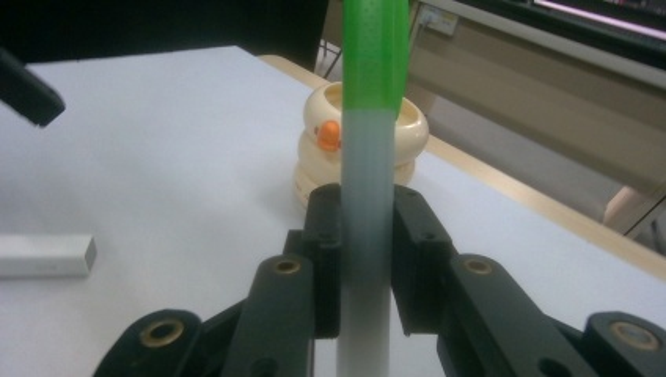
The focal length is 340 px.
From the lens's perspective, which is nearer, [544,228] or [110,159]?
[110,159]

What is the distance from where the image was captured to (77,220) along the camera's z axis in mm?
246

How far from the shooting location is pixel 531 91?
4.718 ft

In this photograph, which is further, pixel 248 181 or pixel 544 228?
pixel 544 228

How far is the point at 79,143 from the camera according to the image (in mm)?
312

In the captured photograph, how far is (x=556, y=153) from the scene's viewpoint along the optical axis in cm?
150.6

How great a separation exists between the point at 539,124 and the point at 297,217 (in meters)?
1.526

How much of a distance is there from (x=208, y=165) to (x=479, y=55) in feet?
4.948

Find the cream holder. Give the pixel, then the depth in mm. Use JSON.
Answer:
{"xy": [413, 134], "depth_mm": 260}

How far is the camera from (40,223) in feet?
0.781

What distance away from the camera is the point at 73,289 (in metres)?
0.207

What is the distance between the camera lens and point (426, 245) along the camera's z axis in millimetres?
73

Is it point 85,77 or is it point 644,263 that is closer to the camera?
point 644,263

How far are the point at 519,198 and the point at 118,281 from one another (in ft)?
1.457

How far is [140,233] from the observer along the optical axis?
250mm

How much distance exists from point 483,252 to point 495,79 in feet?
4.675

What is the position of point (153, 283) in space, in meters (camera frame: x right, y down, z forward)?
(-0.117, 0.062, 0.221)

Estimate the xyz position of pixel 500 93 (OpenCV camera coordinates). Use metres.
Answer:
(0.746, -0.423, 1.511)
